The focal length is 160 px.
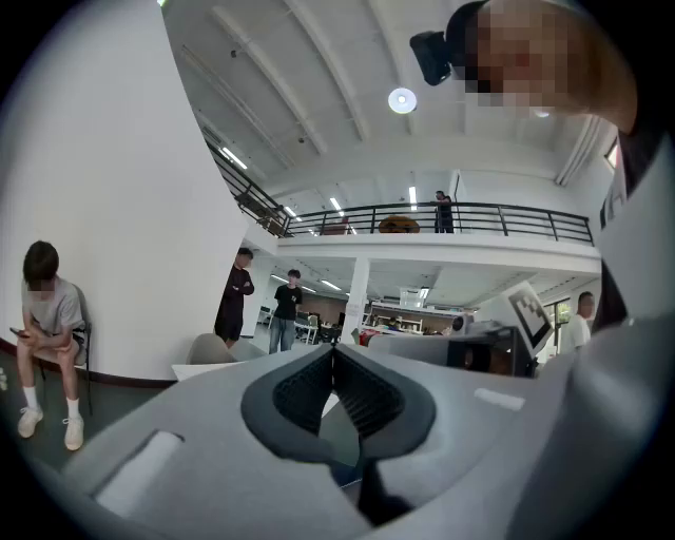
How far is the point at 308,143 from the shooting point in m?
4.153

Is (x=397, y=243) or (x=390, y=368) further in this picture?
(x=397, y=243)

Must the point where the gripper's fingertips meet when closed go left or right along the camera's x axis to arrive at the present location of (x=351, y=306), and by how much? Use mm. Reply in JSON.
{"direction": "right", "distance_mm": 277}

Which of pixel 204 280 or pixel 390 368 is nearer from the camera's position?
pixel 390 368

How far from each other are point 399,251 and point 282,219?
3.369m

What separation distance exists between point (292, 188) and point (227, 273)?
4.314 meters

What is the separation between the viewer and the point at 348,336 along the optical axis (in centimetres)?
264.7

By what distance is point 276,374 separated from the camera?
0.212ft

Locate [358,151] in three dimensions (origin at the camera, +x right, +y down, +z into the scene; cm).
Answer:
(64.9, -341.3, 399.3)

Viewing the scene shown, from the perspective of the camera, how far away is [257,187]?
3344 mm

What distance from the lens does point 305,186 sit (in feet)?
15.491

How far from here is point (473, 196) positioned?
2773 mm

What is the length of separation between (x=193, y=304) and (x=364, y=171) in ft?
14.920

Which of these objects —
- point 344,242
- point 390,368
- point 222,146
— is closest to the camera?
point 390,368

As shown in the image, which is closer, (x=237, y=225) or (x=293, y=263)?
(x=237, y=225)

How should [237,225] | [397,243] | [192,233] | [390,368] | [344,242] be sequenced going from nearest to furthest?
[390,368] → [192,233] → [237,225] → [397,243] → [344,242]

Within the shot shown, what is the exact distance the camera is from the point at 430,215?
10.008ft

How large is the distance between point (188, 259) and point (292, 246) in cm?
266.3

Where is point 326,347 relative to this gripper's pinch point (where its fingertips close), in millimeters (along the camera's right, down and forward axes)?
(-14, 0, -9)

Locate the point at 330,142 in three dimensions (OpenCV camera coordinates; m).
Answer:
(-0.154, -3.851, 4.127)

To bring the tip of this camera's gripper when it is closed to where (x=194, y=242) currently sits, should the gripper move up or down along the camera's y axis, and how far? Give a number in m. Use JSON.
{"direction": "up", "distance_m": 0.312}

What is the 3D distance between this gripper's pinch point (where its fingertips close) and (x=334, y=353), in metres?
0.013

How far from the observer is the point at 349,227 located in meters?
3.672

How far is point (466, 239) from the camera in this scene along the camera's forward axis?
2175 mm

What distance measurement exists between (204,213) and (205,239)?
269 mm

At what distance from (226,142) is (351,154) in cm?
437.3

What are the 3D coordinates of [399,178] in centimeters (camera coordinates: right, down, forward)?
(200.1, -283.9, 443.9)
